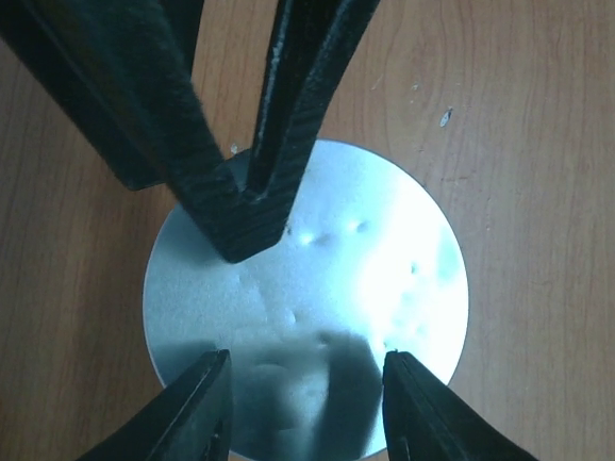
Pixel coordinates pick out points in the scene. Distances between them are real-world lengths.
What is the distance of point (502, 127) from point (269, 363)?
0.503 ft

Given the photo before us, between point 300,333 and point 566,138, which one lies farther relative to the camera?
point 566,138

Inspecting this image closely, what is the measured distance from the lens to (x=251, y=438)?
9.8 cm

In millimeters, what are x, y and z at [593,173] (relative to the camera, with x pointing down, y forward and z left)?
(-27, 191, -132)

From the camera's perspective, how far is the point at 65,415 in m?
0.156

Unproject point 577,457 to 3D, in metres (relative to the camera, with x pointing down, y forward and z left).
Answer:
(0.096, 0.175, -0.114)

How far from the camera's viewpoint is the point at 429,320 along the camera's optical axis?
0.106 m

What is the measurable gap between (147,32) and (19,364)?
159 mm

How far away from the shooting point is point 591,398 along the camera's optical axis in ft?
0.586

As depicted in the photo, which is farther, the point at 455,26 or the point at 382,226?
the point at 455,26

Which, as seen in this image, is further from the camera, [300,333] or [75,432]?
[75,432]

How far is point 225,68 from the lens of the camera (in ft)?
0.580

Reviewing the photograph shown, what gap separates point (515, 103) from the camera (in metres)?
0.190

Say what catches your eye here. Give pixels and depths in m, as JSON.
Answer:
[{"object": "silver lid", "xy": [320, 290], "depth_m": 0.104}]

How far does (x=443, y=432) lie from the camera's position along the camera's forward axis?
2.42 inches

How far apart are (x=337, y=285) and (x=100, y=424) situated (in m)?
0.117

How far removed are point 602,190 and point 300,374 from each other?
0.173 meters

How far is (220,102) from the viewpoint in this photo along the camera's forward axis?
17.5 cm
